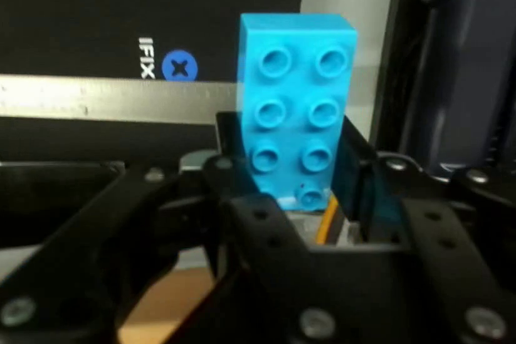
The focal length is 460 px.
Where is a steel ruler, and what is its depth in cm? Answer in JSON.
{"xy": [43, 96], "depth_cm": 28.8}
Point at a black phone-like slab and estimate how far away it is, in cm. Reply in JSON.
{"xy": [5, 203], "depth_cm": 32.1}
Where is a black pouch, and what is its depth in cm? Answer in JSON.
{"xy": [100, 9], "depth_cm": 28.0}
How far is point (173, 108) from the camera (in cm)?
27.9
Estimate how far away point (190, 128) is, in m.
0.296
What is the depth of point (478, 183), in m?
0.116
